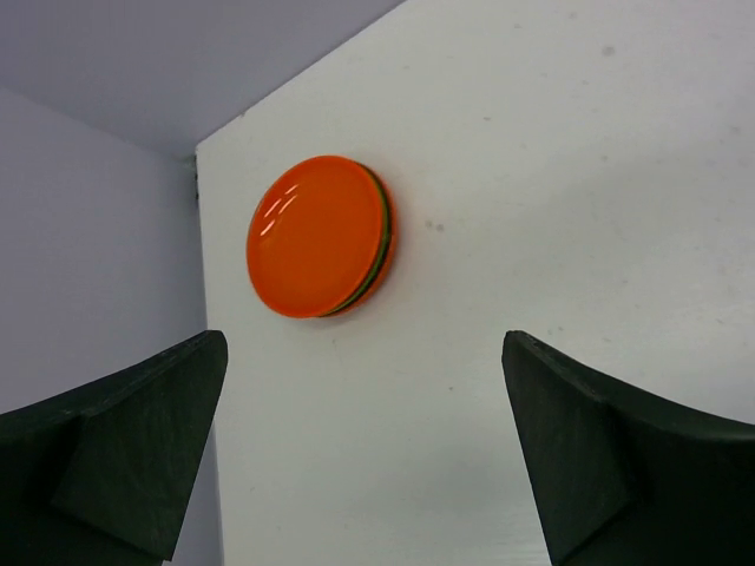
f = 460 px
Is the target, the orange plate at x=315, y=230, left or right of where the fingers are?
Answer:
left
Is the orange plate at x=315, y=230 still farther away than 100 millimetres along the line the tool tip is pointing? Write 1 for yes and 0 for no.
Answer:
1
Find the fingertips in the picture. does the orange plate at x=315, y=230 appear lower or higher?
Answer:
higher
